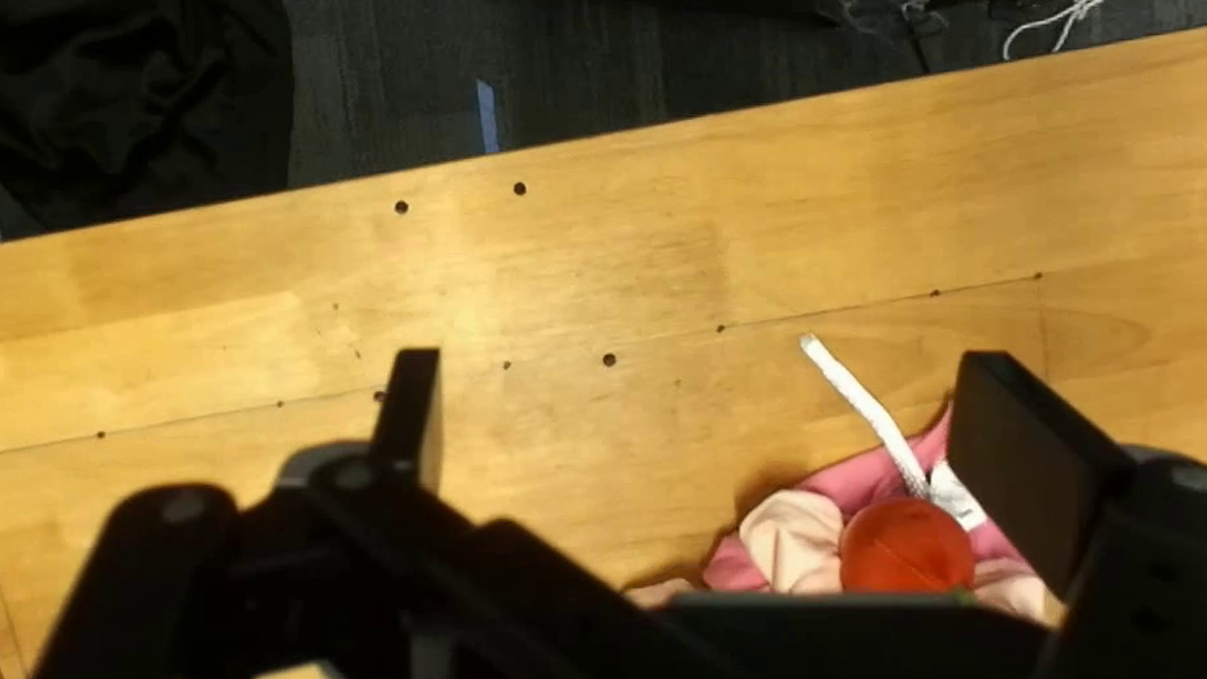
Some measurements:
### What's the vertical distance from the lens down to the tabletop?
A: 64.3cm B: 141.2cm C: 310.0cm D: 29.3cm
A

